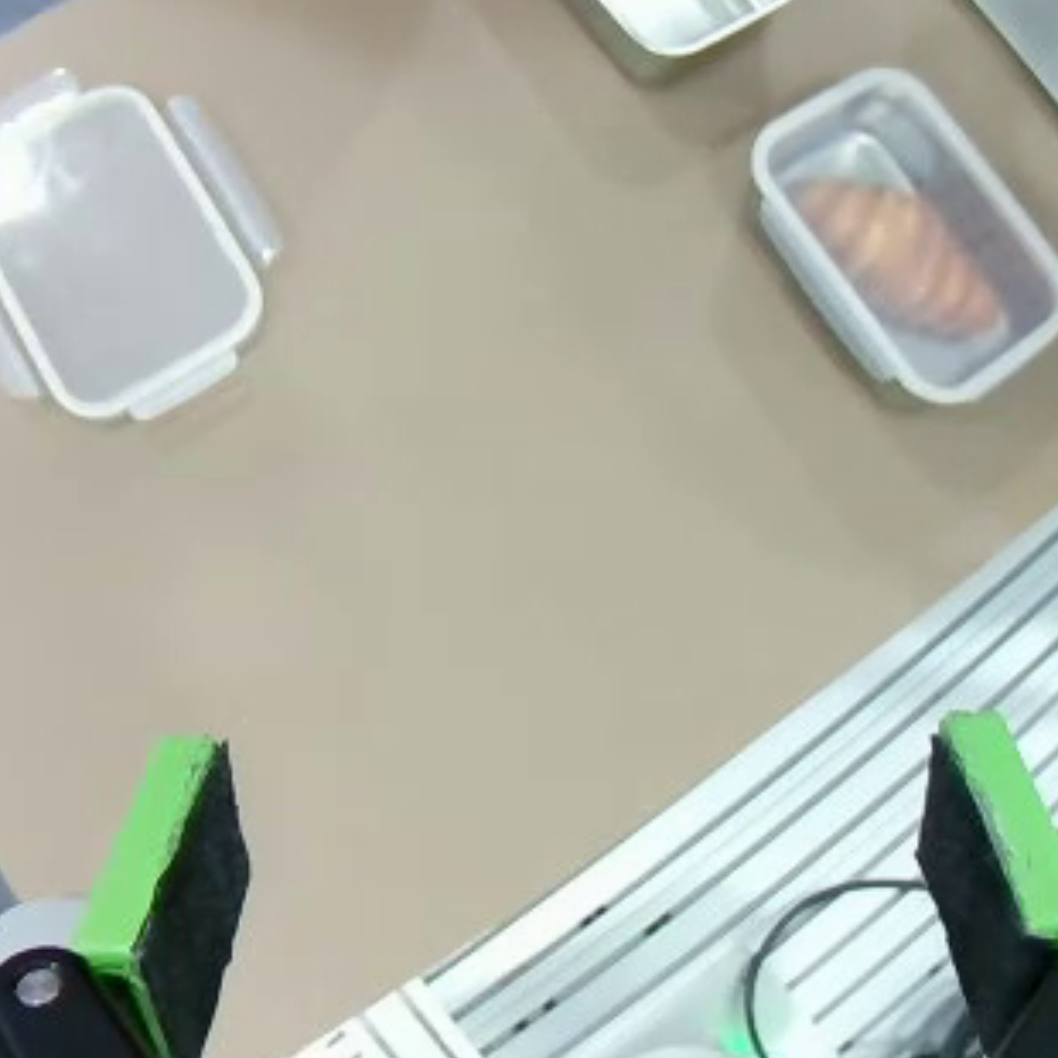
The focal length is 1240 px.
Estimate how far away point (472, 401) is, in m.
0.675
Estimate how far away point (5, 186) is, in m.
0.661
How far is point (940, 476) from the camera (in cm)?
70.4
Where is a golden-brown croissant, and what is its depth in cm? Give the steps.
Position in the image: (882, 233)
Endpoints: (842, 183), (965, 337)
Apparent span = √((965 − 842)² + (337 − 183)²) = 197 px
Real span ≈ 12.0 cm
Distance from the camera = focal length × real span / apparent span = 1240 × 12.0 / 197 = 75.5 cm
